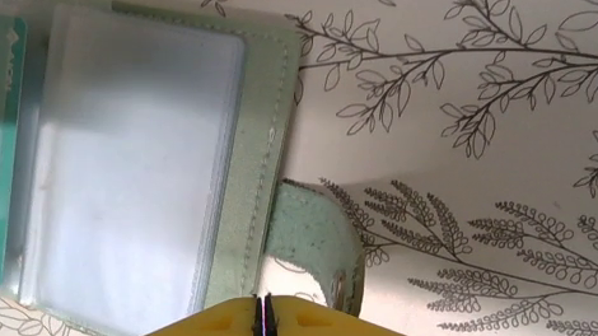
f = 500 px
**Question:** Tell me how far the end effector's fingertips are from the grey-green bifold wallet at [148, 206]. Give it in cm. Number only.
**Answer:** 6.3

